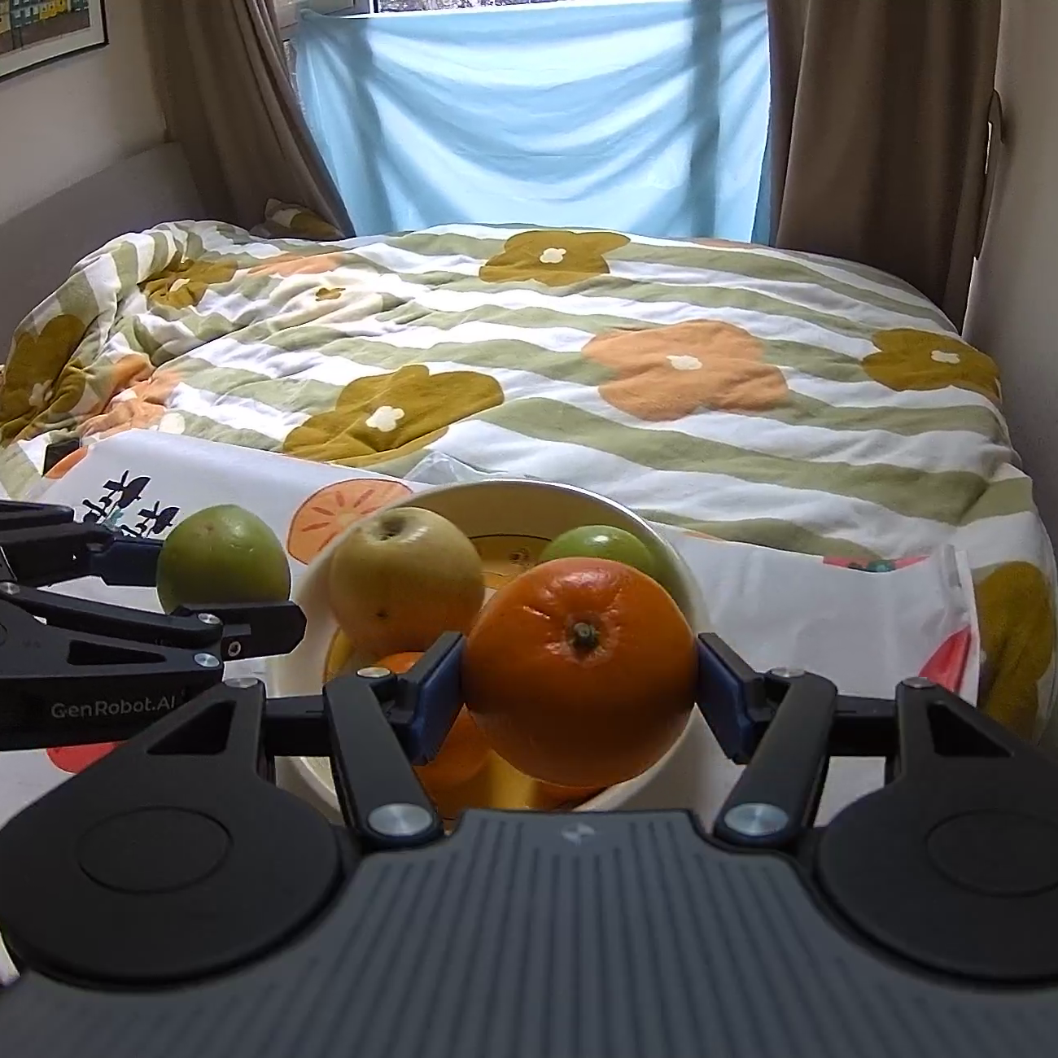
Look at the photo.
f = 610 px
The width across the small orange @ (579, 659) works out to 4.7 centimeters.
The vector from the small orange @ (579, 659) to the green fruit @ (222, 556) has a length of 13.5 centimeters.
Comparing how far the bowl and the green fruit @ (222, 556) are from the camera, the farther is the bowl.
